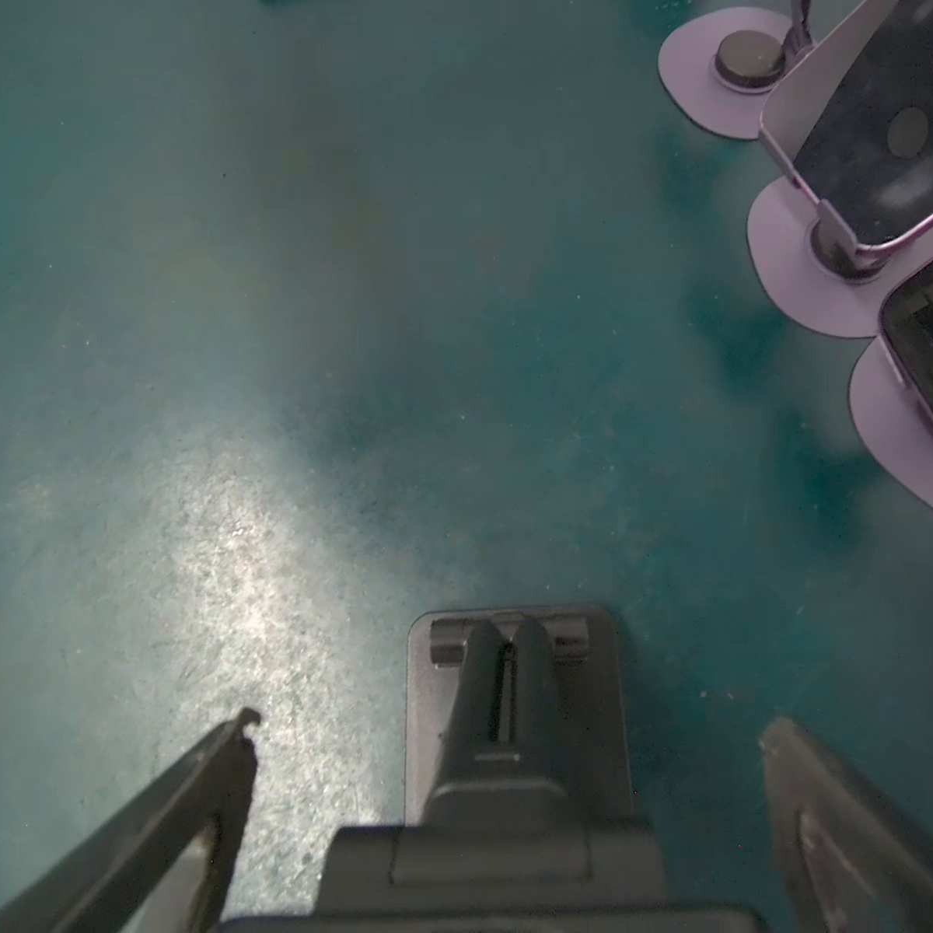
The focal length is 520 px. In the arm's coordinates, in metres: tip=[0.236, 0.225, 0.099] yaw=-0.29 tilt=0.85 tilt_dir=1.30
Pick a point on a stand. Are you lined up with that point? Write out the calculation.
Stand: pixel (898, 432)
Going straight down, the gripper lands at: (502, 749)
Error right in the picture ~ 0.149 m
Error up in the picture ~ 0.091 m
Picture right, in the arm's axes = (cos(yaw), sin(yaw)) = (cos(-0.29), sin(-0.29)) = (0.958, -0.286)
Picture up, in the arm's axes = (-sin(yaw), cos(yaw)) = (0.286, 0.958)
Move = error right * picture right + error up * picture up = 0.149 * (0.958, -0.286) + 0.091 * (0.286, 0.958) = (0.169, 0.045) m
New position = tip + move = (0.236, 0.225) + (0.169, 0.045) = (0.405, 0.270) m
Length of the move = sqrt(0.169**2 + 0.045**2) = 0.175 m
Lined up (within 0.02 m)? 0.175 >= 0.02, so no
